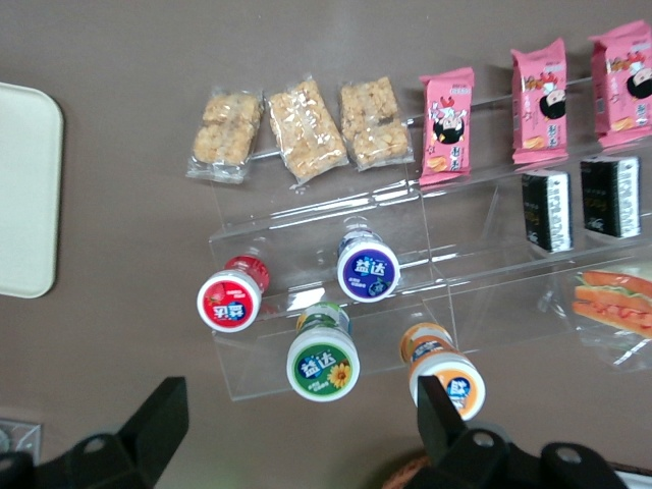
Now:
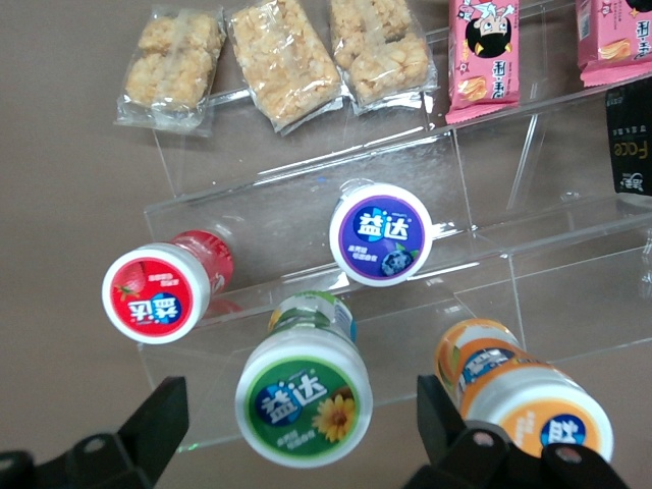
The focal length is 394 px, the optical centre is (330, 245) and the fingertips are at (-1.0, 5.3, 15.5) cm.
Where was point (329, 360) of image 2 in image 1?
[337, 345]
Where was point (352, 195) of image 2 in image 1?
[352, 247]
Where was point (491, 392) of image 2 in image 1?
[423, 366]
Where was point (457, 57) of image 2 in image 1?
[427, 142]
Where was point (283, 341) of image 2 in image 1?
[312, 335]
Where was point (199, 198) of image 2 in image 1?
[245, 232]
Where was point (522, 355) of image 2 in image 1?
[445, 345]
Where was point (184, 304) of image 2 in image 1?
[248, 308]
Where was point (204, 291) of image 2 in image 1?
[259, 301]
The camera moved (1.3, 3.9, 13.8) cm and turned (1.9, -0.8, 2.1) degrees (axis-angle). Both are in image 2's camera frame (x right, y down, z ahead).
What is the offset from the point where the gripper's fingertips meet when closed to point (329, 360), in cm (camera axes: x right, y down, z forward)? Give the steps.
In image 1: (337, 345)
Lens distortion: small
Without the rotation = (337, 345) rotated by (-1.9, 0.8, -2.1) degrees = (347, 359)
Disparity in x = 347 - 329 = 18 px
Pixels from centre = 347 - 330 = 17 px
Depth = (focal length * move right - pixels from centre * move ahead) / disparity = (394 * 1.3 - 17 * 13.8) / 18 = (512.2 - 234.6) / 18 = 277.6 / 18 = 15.4 cm
Right of the camera = (x - centre x) * depth / focal length = (329 - 330) * 15.4 / 394 = 0.0 cm
Down from the camera = (y - centre y) * depth / focal length = (360 - 245) * 15.4 / 394 = 4.5 cm
From the fingertips = (right, down, depth) - fingertips = (0.0, 4.5, 15.4) - (-1.0, 5.3, 15.5) = (1.0, -0.8, -0.1) cm
Would the fingertips close on that exact spot? yes
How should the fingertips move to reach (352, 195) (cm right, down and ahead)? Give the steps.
In image 1: (352, 247)
Lens distortion: small
Without the rotation = (352, 247) rotated by (-1.9, 0.8, -2.1) degrees = (358, 259)
Disparity in y = 259 - 195 = 64 px
Pixels from centre = 259 - 245 = 14 px
Depth = (focal length * move down - pixels from centre * move ahead) / disparity = (394 * 3.9 - 14 * 13.8) / 64 = (1536.6 - 193.2) / 64 = 1343.4 / 64 = 21.0 cm
Right of the camera = (x - centre x) * depth / focal length = (352 - 330) * 21.0 / 394 = 1.2 cm
Down from the camera = (y - centre y) * depth / focal length = (195 - 245) * 21.0 / 394 = -2.7 cm
From the fingertips = (right, down, depth) - fingertips = (1.2, -2.7, 21.0) - (-1.0, 5.3, 15.5) = (2.2, -8.0, 5.5) cm
Would the fingertips close on that exact spot? no
